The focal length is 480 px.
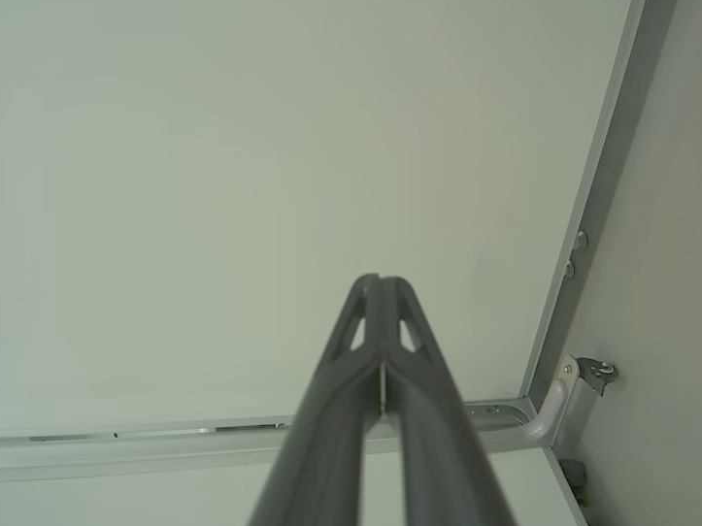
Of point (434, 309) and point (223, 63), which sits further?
point (434, 309)

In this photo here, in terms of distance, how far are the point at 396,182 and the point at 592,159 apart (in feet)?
1.001

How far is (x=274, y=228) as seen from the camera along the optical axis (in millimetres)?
747

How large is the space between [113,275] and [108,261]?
25mm

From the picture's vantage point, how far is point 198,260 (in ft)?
2.508

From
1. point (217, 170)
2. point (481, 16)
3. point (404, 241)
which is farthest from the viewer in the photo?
point (404, 241)

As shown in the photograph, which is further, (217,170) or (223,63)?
(217,170)

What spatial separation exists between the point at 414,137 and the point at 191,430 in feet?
2.375

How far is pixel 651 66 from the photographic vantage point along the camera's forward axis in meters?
0.674

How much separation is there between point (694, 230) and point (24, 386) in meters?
1.123

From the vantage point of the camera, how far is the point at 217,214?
727 millimetres

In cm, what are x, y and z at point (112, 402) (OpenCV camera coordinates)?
(-45.7, 26.7, 92.8)

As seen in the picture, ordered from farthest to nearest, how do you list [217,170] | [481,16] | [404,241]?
[404,241], [217,170], [481,16]

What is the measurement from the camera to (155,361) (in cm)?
87.3

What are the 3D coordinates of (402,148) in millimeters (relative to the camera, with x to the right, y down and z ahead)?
(76, -167, 692)

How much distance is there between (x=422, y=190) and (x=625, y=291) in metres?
0.371

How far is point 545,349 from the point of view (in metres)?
1.018

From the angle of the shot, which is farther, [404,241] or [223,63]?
[404,241]

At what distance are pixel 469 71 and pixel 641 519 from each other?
742 millimetres

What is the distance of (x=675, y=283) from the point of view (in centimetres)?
64.7

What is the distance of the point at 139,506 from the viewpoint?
78.8cm

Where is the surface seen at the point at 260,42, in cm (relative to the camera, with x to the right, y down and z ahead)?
(-11.5, -28.3, 60.2)

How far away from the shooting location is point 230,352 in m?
0.877
